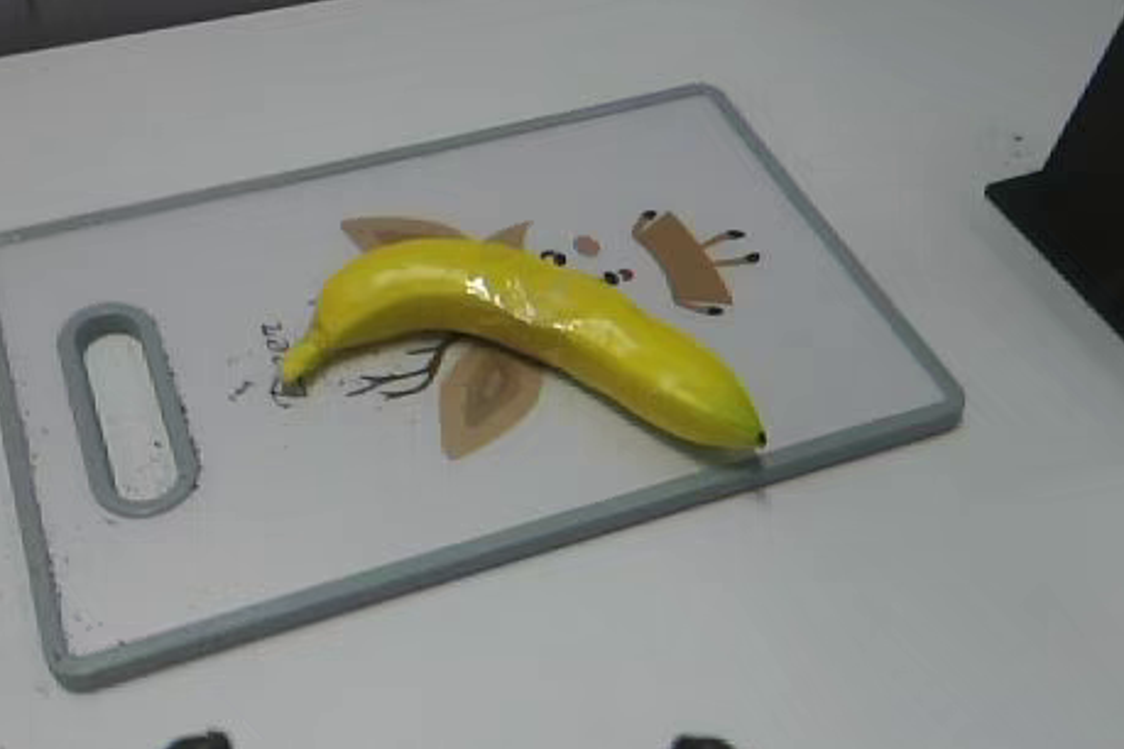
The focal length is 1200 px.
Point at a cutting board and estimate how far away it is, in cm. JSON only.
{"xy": [211, 507], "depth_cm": 45.4}
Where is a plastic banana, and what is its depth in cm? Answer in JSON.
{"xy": [559, 316], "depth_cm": 46.2}
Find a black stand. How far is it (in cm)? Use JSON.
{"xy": [1115, 206], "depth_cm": 48.4}
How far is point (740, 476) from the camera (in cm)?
45.4
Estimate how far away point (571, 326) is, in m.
0.460
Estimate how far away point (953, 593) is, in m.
0.428
